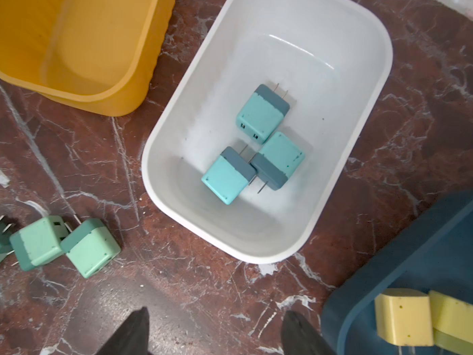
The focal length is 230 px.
* **required lateral move for the dark blue box seen at (353, 310):** right
* **the dark blue box seen at (353, 310) forward separation from the gripper tips along the approach axis (cm):** 6.5
* **pre-approach fingertip alignment for the white storage box seen at (367, 101) (cm):** right 13.4, up 6.3
* **the white storage box seen at (367, 101) along-axis offset from the gripper tips (cm):** 15.1
